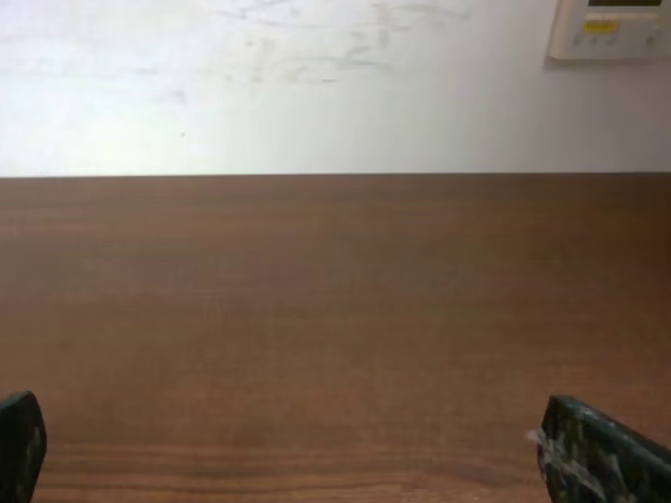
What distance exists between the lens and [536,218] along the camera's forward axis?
21.77 inches

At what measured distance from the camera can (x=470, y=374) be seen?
349 millimetres

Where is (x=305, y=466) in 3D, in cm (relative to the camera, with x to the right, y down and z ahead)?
(-1.7, 11.8, 27.9)

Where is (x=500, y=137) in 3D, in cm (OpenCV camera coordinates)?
(20.0, -13.9, 63.3)

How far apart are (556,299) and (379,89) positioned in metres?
0.303

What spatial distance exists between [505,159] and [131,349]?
1.646 feet

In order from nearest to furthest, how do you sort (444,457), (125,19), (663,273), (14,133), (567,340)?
(444,457) → (567,340) → (663,273) → (125,19) → (14,133)

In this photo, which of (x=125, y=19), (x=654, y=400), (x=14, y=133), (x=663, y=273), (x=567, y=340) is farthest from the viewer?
(x=14, y=133)

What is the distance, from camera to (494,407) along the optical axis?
0.326 meters

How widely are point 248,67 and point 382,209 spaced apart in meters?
0.216

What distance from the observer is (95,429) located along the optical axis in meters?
0.288

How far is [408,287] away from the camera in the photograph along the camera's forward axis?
0.431 m

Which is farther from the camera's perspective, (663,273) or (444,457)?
(663,273)

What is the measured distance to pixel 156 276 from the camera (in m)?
0.425

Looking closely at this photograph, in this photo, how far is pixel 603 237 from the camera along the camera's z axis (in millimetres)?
526

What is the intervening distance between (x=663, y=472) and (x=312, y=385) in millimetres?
273

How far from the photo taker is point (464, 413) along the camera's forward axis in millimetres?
319

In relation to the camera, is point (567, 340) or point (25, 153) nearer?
point (567, 340)

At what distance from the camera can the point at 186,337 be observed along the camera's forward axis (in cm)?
36.1

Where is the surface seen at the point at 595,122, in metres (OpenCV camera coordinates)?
(0.314, -0.158, 0.637)

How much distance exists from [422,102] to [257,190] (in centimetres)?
21.9

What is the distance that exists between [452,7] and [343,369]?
1.359 ft

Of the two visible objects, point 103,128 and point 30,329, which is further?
point 103,128
